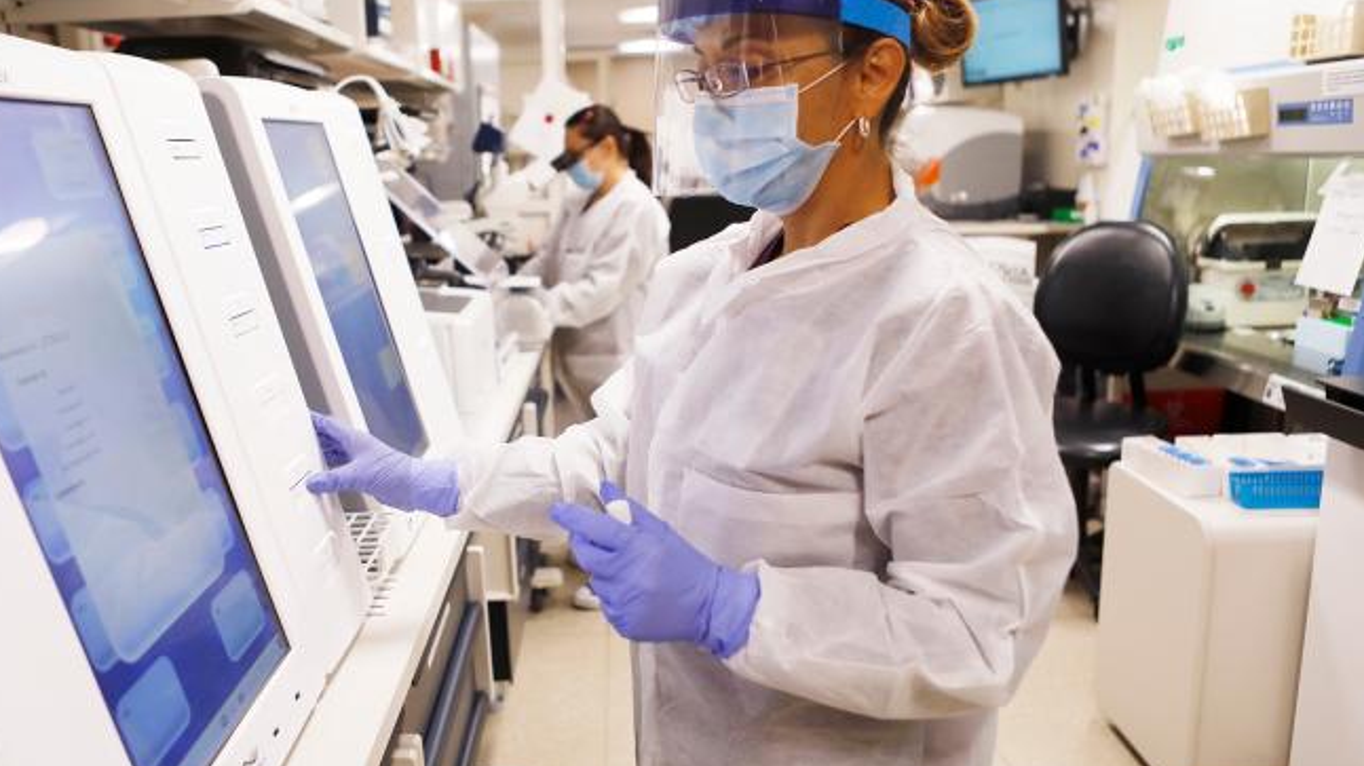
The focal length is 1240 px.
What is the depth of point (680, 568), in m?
1.07
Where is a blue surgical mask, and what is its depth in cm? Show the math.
Location: (761, 146)
Edge pixels: (695, 123), (824, 169)
Size in the image = sqrt((824 - 695)^2 + (169 - 123)^2) = 137 px
Real size ≈ 13.2 cm
Distance = focal length * real size / size in the image = 1240 * 13.2 / 137 = 119.5 cm
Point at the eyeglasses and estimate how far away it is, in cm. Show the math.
Location: (735, 77)
Edge pixels: (678, 89), (835, 53)
Size in the image = sqrt((835 - 678)^2 + (89 - 53)^2) = 161 px
Real size ≈ 15.5 cm
Distance = focal length * real size / size in the image = 1240 * 15.5 / 161 = 119.4 cm
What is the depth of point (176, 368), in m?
1.02
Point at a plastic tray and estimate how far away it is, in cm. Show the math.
Location: (1276, 488)
Edge pixels: (1229, 488), (1320, 490)
Size in the image = sqrt((1320 - 1229)^2 + (490 - 488)^2) = 91 px
Real size ≈ 15.1 cm
Distance = focal length * real size / size in the image = 1240 * 15.1 / 91 = 205.8 cm
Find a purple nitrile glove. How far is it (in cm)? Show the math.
Location: (659, 579)
Edge pixels: (552, 509), (748, 638)
Size in the image = sqrt((748 - 552)^2 + (638 - 509)^2) = 235 px
Real size ≈ 20.3 cm
Distance = focal length * real size / size in the image = 1240 * 20.3 / 235 = 107.1 cm
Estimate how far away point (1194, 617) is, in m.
2.05
